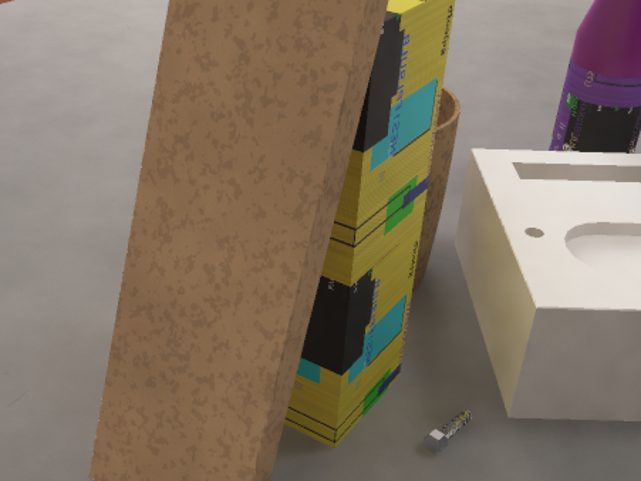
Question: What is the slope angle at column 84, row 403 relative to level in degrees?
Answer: 0°

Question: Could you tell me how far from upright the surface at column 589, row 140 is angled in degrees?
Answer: 0°

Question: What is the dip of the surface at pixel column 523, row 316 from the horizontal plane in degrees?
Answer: 90°

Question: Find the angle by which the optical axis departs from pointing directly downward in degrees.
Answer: 59°

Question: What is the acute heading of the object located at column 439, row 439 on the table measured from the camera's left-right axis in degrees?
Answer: 48°

